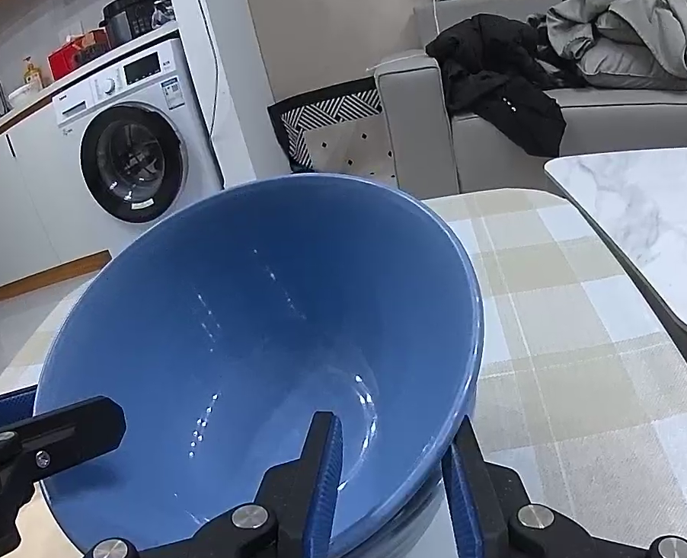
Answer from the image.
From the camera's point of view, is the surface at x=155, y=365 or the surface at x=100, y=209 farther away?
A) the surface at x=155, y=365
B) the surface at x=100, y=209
B
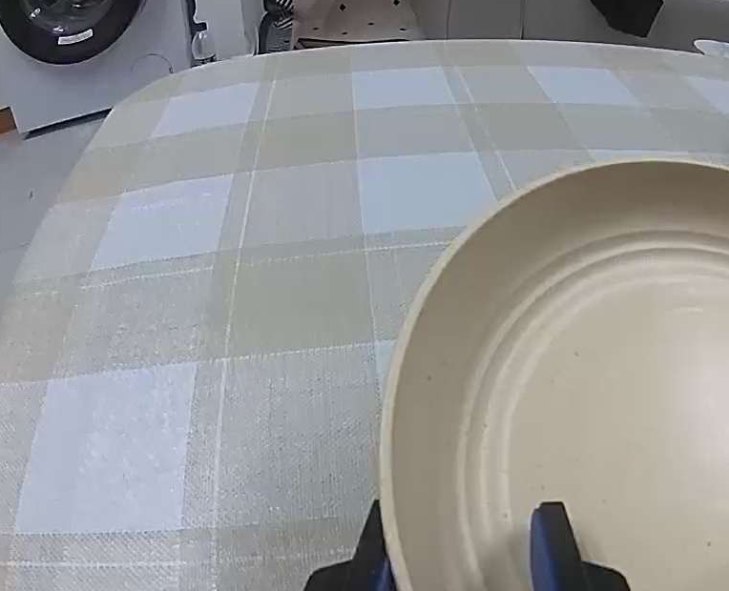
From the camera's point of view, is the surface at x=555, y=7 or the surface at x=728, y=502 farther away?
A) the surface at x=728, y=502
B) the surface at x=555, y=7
B
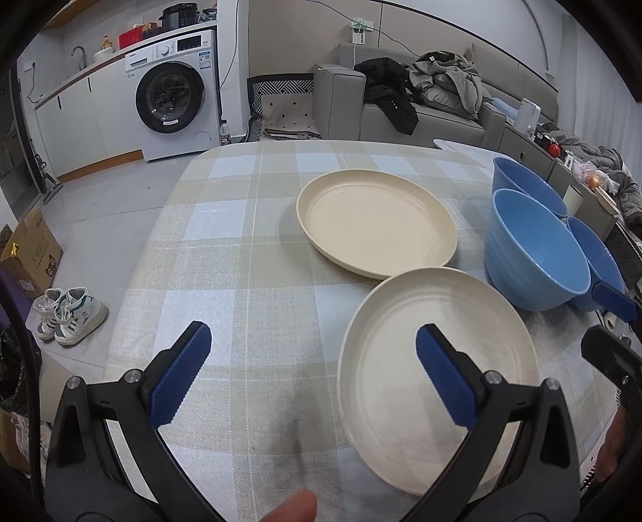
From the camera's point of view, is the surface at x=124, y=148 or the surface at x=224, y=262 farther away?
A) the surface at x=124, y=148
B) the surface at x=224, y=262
A
